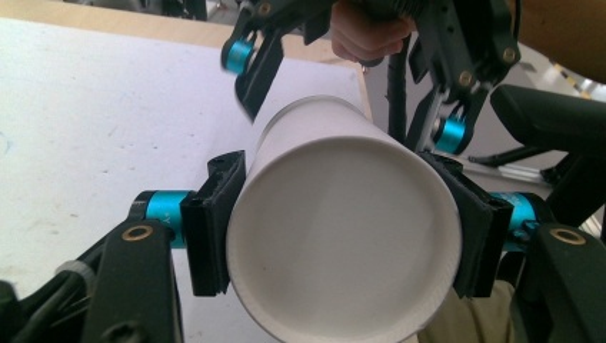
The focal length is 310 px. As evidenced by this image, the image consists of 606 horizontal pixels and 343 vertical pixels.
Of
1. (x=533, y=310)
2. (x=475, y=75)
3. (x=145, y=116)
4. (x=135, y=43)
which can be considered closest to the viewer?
(x=533, y=310)

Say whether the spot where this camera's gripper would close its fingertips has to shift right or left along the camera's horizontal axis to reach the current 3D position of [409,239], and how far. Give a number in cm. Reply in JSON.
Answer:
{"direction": "right", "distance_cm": 1.7}

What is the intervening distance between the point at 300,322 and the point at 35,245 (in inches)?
8.24

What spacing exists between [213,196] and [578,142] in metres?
0.35

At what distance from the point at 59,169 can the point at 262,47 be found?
20.3cm

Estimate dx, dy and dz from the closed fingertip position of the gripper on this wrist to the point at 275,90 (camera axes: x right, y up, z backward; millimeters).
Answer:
(-42, 100, -242)

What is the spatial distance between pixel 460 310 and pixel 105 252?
327 mm

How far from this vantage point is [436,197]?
7.6cm

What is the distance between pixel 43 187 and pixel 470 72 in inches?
11.26

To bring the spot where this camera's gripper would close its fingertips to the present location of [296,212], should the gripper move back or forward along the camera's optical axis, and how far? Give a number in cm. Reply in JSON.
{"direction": "back", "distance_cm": 3.8}

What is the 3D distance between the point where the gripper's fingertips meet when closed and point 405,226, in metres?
0.04

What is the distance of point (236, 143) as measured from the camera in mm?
287

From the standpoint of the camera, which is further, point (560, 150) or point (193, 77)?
point (193, 77)

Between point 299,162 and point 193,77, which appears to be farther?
point 193,77

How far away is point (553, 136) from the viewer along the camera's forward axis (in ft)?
0.93

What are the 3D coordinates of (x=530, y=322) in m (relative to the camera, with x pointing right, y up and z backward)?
(0.051, -0.034, -0.069)

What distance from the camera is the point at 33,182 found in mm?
230

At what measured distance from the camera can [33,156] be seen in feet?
0.81

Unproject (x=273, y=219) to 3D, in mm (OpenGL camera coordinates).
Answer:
(-7, -12, -76)

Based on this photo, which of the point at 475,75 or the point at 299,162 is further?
the point at 475,75

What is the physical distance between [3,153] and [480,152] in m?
1.51

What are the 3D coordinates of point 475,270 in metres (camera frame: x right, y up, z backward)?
(0.043, -0.025, -0.078)

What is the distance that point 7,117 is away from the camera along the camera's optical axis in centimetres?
27.0

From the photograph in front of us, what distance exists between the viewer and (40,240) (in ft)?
0.66

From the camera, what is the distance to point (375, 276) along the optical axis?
7.9 cm

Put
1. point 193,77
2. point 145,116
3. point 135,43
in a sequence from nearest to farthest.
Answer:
point 145,116, point 193,77, point 135,43

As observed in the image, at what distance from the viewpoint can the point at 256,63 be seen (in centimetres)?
14.6
